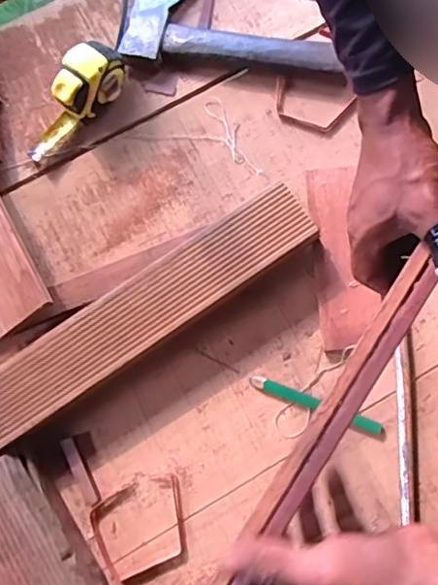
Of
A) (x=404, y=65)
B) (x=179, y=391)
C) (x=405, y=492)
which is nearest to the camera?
(x=404, y=65)

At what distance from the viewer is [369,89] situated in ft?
1.124

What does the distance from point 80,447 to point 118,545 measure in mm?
97

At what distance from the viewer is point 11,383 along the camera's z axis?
0.576 metres

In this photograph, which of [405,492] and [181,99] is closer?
[405,492]

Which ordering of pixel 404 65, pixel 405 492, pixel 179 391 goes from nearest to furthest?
pixel 404 65, pixel 405 492, pixel 179 391

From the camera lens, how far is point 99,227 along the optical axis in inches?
24.71

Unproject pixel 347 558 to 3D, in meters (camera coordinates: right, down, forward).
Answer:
(0.081, 0.158, 0.356)

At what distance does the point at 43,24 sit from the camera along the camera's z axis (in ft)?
2.159

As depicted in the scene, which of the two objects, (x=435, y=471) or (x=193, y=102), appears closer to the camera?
(x=435, y=471)

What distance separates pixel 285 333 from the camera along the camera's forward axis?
581mm

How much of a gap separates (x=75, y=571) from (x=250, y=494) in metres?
0.164

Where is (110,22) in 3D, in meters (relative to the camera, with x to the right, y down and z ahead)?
(-0.126, -0.323, 0.648)

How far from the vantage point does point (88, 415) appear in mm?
608

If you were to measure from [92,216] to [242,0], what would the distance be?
311 millimetres

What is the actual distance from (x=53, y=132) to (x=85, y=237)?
0.404ft

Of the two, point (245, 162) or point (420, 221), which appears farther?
point (245, 162)

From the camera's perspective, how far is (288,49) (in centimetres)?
58.8

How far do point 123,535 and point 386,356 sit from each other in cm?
34.9

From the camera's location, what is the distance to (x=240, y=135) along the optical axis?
2.010 feet

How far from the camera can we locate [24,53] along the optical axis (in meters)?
0.661

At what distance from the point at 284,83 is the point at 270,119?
0.144 feet

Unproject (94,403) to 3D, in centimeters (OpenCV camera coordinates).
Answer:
(-11.9, 10.4, 60.9)
